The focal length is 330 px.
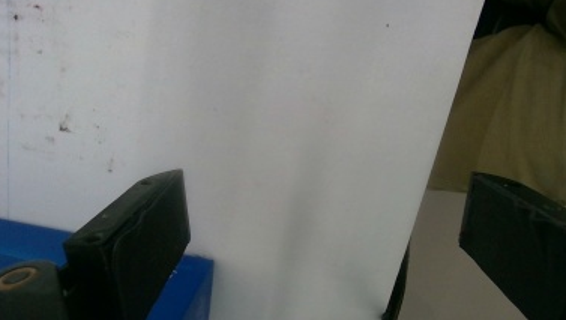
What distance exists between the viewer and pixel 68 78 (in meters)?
0.226

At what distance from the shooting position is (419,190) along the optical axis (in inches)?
8.81

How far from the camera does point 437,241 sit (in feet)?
2.814

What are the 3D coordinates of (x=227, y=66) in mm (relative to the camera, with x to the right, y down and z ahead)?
(-36, -61, 216)

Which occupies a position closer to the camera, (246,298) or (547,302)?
(547,302)

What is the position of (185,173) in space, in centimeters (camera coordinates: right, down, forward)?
(-6.9, 1.0, 23.4)

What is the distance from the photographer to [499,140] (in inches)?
11.31

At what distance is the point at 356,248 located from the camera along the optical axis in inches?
9.32

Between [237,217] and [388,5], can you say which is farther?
[237,217]

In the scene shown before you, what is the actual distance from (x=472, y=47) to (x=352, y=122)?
20.3cm

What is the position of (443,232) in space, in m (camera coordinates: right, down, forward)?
(0.427, 0.192, 0.849)

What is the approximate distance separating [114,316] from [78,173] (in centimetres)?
21.0

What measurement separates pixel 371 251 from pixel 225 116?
0.142 m

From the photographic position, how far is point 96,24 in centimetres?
21.7

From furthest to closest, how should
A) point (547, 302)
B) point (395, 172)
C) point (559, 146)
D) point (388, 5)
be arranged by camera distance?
point (559, 146) → point (395, 172) → point (388, 5) → point (547, 302)

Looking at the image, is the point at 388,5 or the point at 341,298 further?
the point at 341,298

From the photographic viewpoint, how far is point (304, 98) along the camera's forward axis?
0.217 metres

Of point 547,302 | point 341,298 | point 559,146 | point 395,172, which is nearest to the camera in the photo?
point 547,302

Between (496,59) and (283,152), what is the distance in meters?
0.234

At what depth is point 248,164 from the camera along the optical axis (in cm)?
22.9

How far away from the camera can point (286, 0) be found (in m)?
0.205

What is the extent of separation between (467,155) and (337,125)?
16.5 cm

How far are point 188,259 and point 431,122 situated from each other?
197mm
